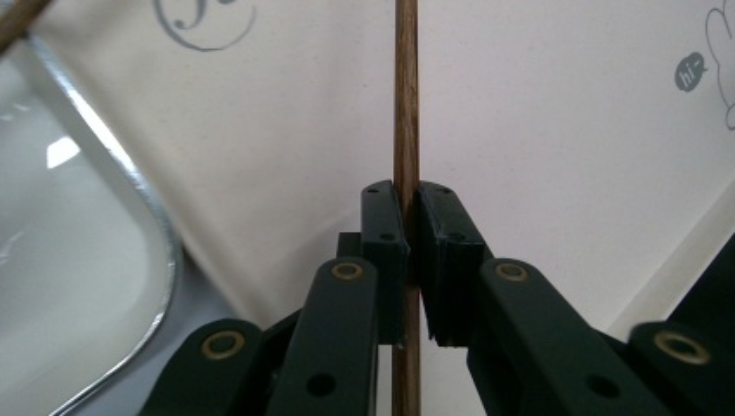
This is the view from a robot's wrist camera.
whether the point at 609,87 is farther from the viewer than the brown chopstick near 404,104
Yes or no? yes
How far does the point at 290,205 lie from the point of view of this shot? 12.4 centimeters
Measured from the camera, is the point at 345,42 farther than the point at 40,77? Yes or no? yes
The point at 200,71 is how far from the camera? 11.4 centimeters
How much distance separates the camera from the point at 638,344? 5.7 centimeters
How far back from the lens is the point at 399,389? 8.8 centimeters
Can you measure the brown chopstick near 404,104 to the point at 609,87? 14.6 centimeters
